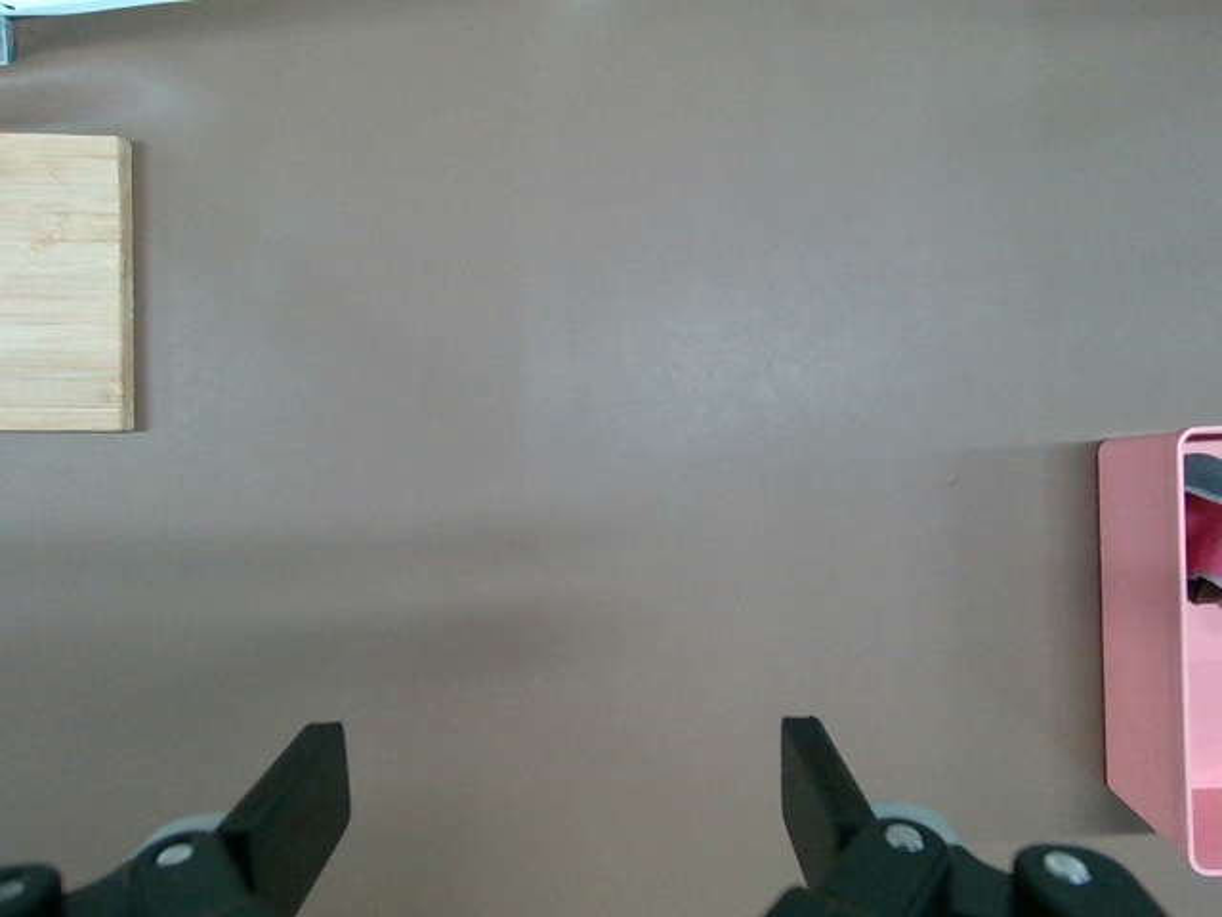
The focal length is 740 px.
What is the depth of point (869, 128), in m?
0.604
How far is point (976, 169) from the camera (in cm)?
60.5
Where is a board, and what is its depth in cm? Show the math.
Pixel: (65, 186)
Edges: (67, 136), (67, 430)
Apparent size = 430 − 136 = 294 px
True size ≈ 23.8 cm
Depth = focal length × true size / apparent size = 740 × 23.8 / 294 = 59.9 cm
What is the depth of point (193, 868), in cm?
10.1
